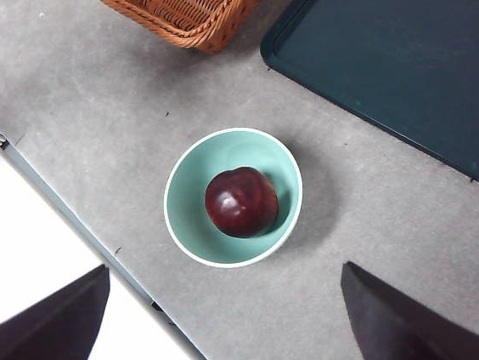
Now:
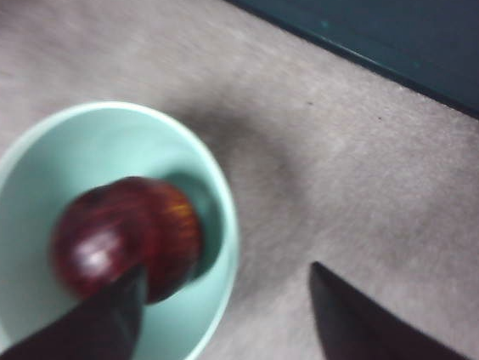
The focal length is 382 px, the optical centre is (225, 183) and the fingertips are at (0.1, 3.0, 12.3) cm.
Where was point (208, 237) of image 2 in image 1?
[281, 208]
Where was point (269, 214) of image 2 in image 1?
[317, 201]
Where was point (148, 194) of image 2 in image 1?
[256, 175]
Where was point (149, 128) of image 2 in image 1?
[257, 144]
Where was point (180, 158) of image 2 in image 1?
[271, 165]
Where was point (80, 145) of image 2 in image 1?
[217, 151]
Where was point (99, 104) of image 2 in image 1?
[231, 129]
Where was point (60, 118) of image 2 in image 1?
[207, 136]
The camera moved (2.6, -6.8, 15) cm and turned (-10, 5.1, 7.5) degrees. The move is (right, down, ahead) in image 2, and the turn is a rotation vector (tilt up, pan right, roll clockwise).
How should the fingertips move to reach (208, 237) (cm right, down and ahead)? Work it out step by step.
In image 1: (281, 208)
Lens distortion: small
With the camera's turn undone = (281, 208) rotated by (10, -5.1, -7.5) degrees = (245, 136)
Parallax in y = 136 - 237 = -101 px
Pixels from centre = 136 - 183 = -47 px
Depth = (focal length · move down - pixels from centre · move ahead) / parallax = (382 · (-6.8) - (-47) · 15) / (-101) = (-2597.6 - (-705)) / (-101) = -1892.6 / (-101) = 18.7 cm
Right of the camera = (x - centre x) · depth / focal length = (208 - 225) · 18.7 / 382 = -0.8 cm
Down from the camera = (y - centre y) · depth / focal length = (237 - 183) · 18.7 / 382 = 2.6 cm
From the fingertips = (right, down, depth) - fingertips = (-0.8, 2.6, 18.7) - (0.1, 3.0, 12.3) = (-0.9, -0.4, 6.4) cm
Would closing now pinch that exact spot? no
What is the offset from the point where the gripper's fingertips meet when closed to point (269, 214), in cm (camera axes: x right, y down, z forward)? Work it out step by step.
In image 1: (317, 201)
Lens distortion: small
With the camera's turn undone = (317, 201) rotated by (10, -5.1, -7.5) degrees = (280, 125)
Parallax in y = 125 - 214 = -89 px
Pixels from centre = 125 - 183 = -58 px
Depth = (focal length · move down - pixels from centre · move ahead) / parallax = (382 · (-6.8) - (-58) · 15) / (-89) = (-2597.6 - (-870)) / (-89) = -1727.6 / (-89) = 19.4 cm
Right of the camera = (x - centre x) · depth / focal length = (269 - 225) · 19.4 / 382 = 2.2 cm
Down from the camera = (y - centre y) · depth / focal length = (214 - 183) · 19.4 / 382 = 1.6 cm
From the fingertips = (right, down, depth) - fingertips = (2.2, 1.6, 19.4) - (0.1, 3.0, 12.3) = (2.1, -1.4, 7.1) cm
Would closing now pinch that exact spot? no
